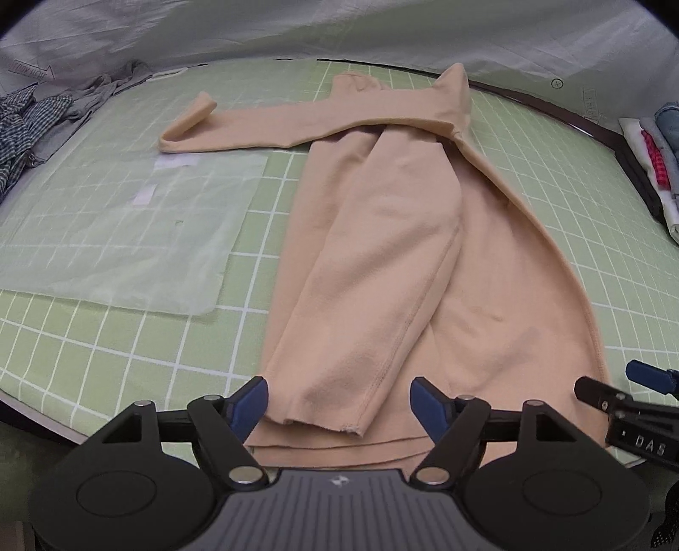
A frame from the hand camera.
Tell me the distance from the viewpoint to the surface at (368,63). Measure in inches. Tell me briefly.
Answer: Seen from the camera, the surface at (368,63) lies at a depth of 19 inches.
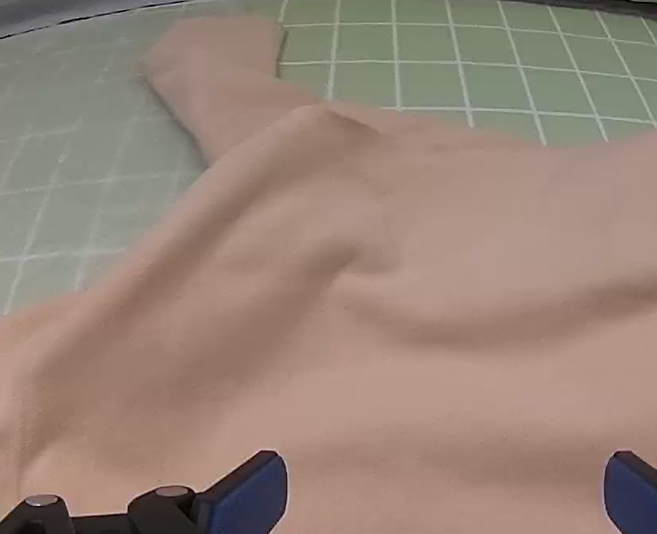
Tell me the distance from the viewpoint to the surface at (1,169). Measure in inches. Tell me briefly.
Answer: Seen from the camera, the surface at (1,169) lies at a depth of 12 inches.
